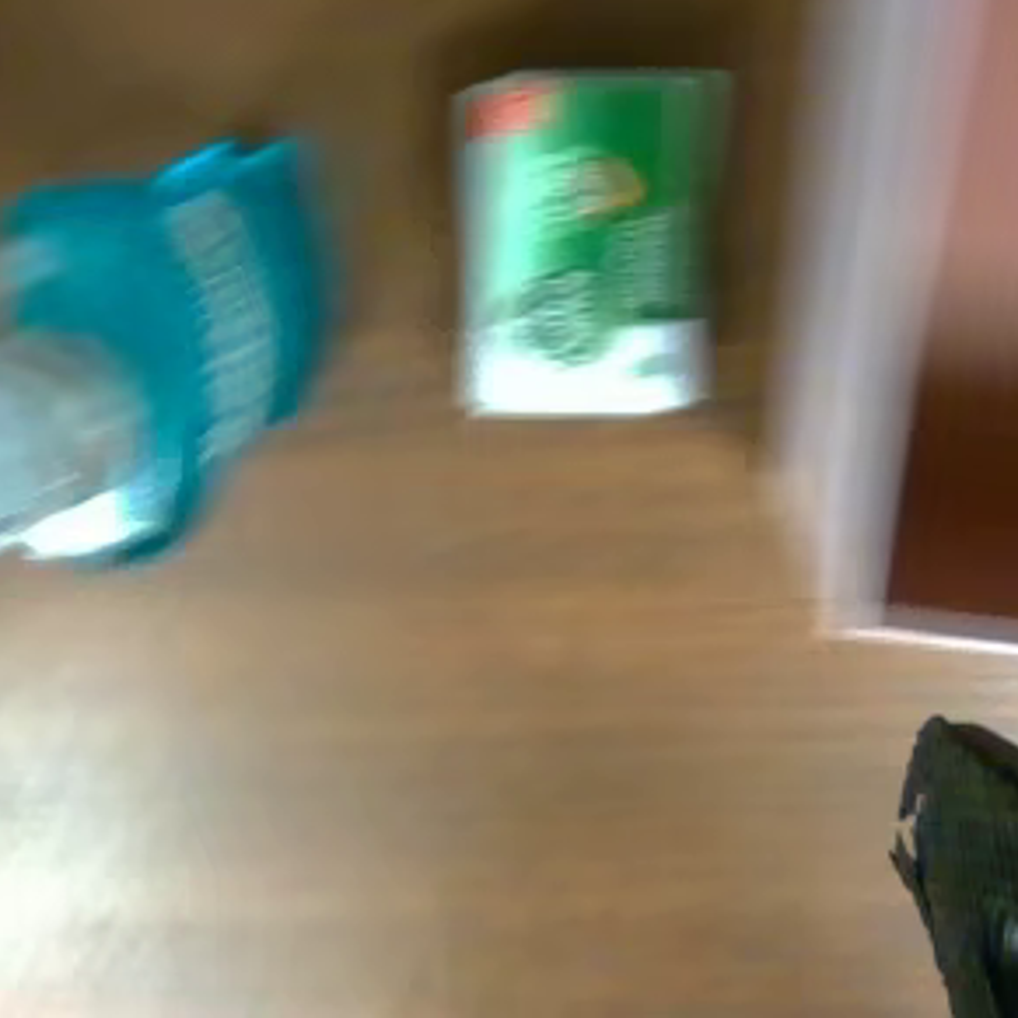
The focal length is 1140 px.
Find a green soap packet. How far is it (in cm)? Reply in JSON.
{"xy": [585, 145], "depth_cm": 28.9}
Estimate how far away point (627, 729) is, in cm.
35.8
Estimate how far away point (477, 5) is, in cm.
30.8
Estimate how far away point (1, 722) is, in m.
0.395
